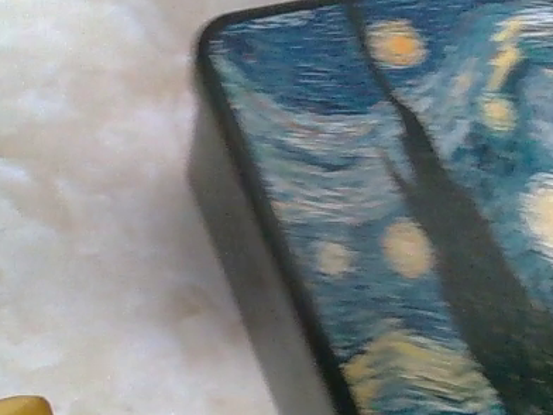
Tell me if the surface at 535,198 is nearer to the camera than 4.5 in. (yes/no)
No.
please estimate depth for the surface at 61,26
9.5 in.
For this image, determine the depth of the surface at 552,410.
5.4 in.
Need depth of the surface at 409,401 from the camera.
5.2 in.
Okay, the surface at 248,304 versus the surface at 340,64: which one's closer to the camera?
The surface at 340,64.
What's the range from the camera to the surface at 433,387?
5.3 in.
